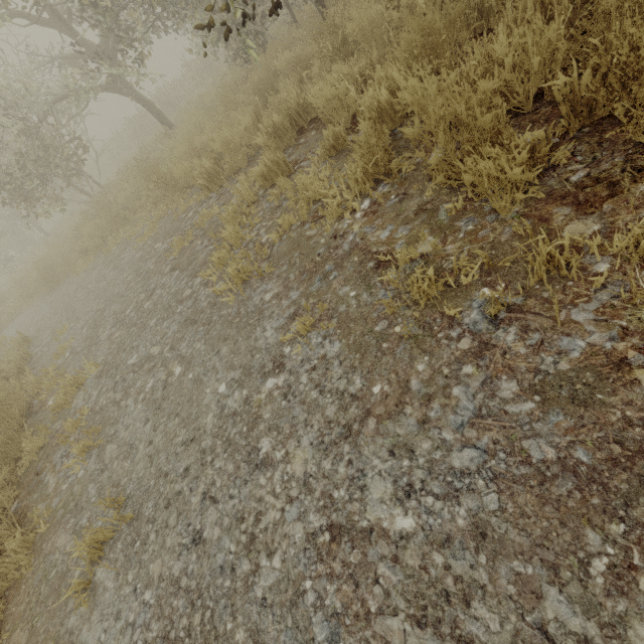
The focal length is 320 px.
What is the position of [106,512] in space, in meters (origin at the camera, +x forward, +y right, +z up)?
(2.27, -1.52, -1.35)

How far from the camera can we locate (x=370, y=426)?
151cm

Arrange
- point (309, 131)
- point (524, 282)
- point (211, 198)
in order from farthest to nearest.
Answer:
point (211, 198)
point (309, 131)
point (524, 282)

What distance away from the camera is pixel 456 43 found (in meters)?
3.05

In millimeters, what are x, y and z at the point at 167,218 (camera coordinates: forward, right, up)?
(6465, -3101, 2071)

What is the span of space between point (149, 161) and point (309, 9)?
228 inches

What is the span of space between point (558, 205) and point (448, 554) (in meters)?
1.64

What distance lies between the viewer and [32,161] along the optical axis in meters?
9.22

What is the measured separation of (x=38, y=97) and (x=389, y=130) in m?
15.0

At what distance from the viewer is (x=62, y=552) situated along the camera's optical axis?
2.29m

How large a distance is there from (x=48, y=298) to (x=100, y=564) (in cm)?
1028

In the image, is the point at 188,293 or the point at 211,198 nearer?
the point at 188,293

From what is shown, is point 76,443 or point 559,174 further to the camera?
point 76,443

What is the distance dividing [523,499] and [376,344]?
0.91 metres

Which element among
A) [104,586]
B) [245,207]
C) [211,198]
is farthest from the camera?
[211,198]

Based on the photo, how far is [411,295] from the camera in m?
1.76

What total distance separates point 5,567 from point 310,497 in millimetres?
2909

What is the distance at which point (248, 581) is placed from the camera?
4.69 feet

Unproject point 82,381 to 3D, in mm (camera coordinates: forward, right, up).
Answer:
(3932, -2930, -731)

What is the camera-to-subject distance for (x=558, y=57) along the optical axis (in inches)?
73.4

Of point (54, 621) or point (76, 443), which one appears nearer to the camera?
point (54, 621)

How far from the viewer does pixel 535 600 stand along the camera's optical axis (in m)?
0.93

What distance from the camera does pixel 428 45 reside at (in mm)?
2775
